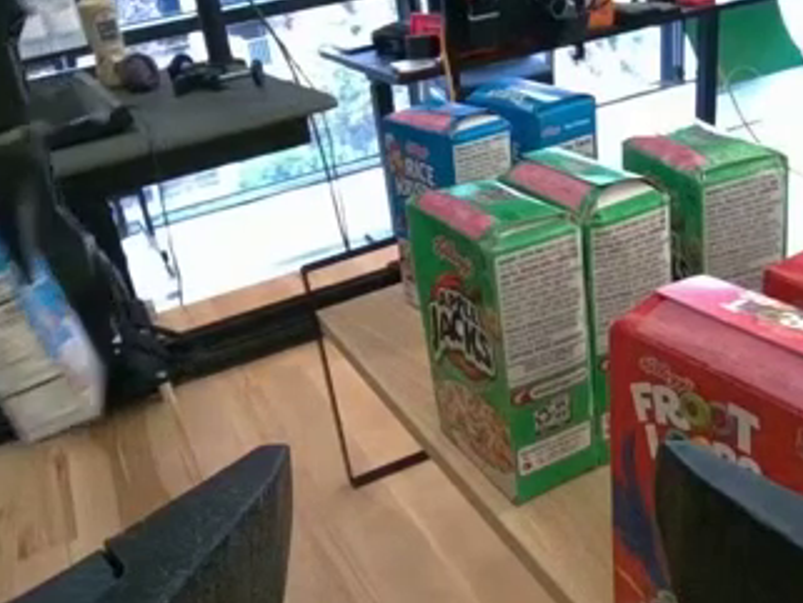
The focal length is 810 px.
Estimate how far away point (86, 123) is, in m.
1.10
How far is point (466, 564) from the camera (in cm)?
52.7
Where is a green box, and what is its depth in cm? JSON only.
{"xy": [499, 263], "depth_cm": 30.0}
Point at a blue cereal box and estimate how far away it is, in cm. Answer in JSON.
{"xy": [449, 143], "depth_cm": 43.2}
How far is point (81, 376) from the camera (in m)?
0.48
